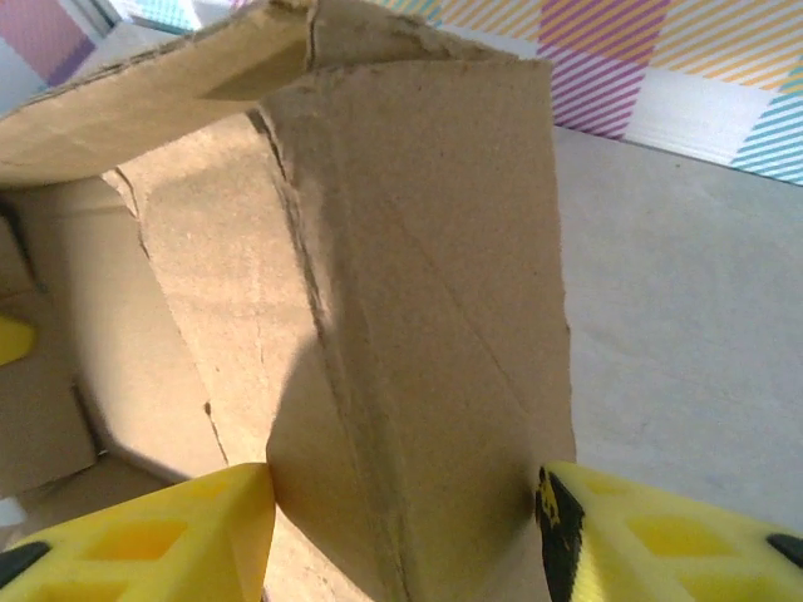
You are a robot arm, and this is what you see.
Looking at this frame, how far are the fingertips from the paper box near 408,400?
31 mm.
